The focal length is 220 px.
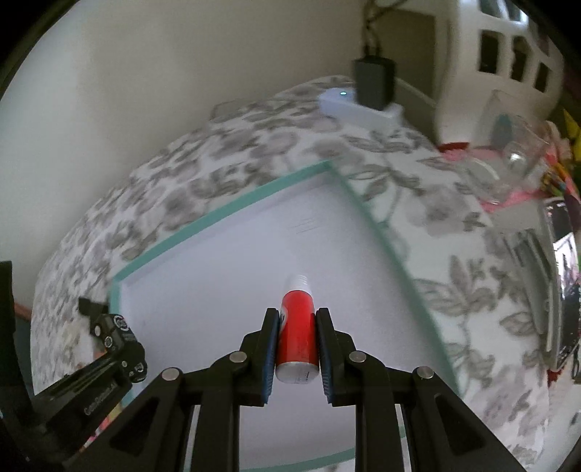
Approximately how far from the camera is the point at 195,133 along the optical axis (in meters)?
0.352

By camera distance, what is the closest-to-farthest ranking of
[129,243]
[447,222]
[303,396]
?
[303,396] → [447,222] → [129,243]

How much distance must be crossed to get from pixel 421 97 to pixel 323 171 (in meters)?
0.262

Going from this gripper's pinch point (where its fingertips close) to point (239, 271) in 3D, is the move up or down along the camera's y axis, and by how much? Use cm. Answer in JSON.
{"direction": "up", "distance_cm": 2.2}

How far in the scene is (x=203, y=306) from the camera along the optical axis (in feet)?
0.643

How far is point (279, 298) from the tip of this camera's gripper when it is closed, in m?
0.056

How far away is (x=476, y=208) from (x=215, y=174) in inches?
12.53

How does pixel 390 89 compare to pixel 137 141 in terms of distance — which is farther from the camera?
pixel 137 141

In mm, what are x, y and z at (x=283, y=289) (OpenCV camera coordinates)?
(-9, 28, 186)

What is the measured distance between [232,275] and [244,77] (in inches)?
15.35

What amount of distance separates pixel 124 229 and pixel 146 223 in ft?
0.208

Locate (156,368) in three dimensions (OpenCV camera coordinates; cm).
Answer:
(-14.5, 11.9, 18.1)

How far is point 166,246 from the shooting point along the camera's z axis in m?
0.214

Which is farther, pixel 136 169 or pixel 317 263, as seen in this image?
pixel 136 169

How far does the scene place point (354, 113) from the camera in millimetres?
243

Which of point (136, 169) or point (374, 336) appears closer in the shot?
point (374, 336)

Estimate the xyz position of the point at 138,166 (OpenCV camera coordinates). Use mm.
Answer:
(-343, -197, 376)

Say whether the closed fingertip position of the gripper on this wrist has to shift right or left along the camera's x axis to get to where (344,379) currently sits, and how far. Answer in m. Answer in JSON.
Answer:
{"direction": "right", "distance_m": 0.017}

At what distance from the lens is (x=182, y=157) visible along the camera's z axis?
12.70 inches

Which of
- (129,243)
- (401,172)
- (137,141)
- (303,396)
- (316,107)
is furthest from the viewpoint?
(137,141)

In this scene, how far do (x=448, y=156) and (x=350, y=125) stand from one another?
0.445ft

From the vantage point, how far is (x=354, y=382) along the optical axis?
0.068 meters

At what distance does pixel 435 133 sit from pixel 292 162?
20.1cm

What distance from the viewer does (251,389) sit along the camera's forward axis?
0.217ft

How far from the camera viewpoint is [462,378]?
0.393ft

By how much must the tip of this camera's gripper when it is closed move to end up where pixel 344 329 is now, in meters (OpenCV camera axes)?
(0.037, 0.020, 0.032)

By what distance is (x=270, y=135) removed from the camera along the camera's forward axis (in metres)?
0.283
